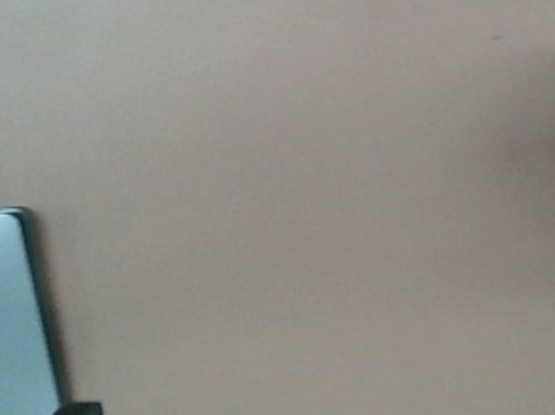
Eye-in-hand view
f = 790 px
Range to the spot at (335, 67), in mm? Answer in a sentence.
Relative to the camera, the spot at (335, 67) sits at a depth of 515 millimeters.

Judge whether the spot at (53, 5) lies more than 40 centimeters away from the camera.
Yes

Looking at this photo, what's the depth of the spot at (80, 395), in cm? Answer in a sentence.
The camera sees the spot at (80, 395) at a depth of 59.5 centimeters.

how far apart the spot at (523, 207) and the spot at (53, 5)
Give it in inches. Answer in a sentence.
In the real scene, the spot at (523, 207) and the spot at (53, 5) are separated by 13.4 inches, point to point.

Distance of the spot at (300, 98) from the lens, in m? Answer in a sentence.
The spot at (300, 98) lies at roughly 0.523 meters from the camera.

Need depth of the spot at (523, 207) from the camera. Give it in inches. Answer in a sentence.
Seen from the camera, the spot at (523, 207) lies at a depth of 20.4 inches.

